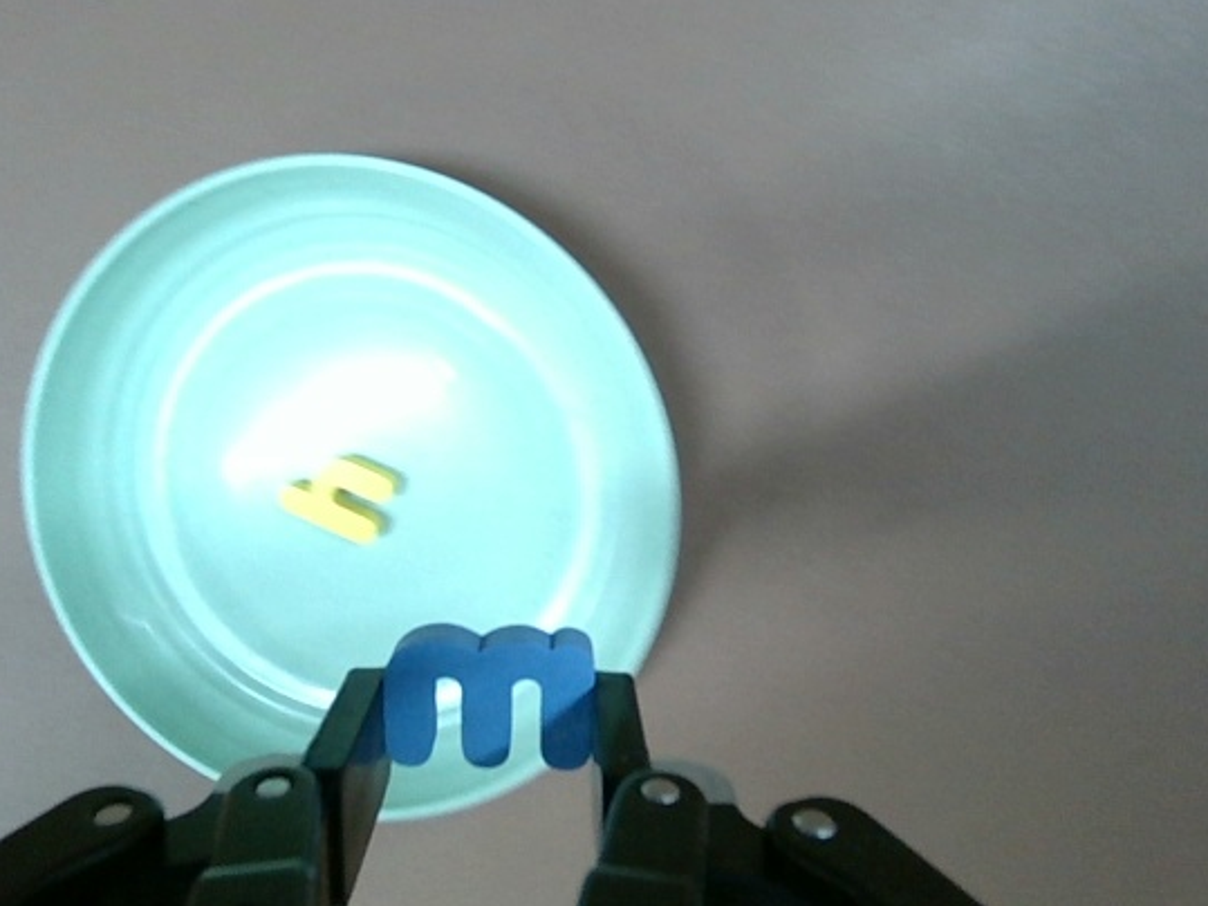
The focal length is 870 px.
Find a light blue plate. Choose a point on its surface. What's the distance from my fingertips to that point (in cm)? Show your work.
Where the fingertips would meet: at (488, 746), depth ≈ 16.4 cm
Light blue plate: at (335, 324), depth ≈ 26.8 cm
Forward = object depth - fingertip depth = 26.8 - 16.4 = 10.4 cm
Right of the fingertips ≈ -5.4 cm
Down from the fingertips ≈ -9.1 cm
Distance = √(forward² + right² + down²) = √(10.4² + (-5.4)² + (-9.1)²) = 14.8 cm
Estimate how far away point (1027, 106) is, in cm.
24.0
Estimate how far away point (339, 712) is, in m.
0.142
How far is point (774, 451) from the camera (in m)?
0.262
